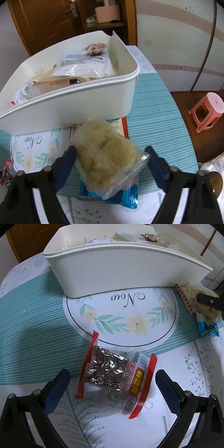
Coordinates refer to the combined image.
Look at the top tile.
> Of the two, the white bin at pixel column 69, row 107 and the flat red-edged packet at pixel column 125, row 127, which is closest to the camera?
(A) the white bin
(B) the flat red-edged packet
A
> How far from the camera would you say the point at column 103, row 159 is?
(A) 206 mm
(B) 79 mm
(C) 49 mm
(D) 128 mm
B
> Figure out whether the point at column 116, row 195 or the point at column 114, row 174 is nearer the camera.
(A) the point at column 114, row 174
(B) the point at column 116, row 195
A
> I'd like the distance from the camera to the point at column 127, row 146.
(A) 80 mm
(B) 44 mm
A
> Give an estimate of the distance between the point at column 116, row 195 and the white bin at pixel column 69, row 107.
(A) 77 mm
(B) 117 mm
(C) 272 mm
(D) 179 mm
B
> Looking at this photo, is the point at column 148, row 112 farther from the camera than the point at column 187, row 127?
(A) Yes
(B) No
B
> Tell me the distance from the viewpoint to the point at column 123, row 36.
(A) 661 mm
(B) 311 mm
A
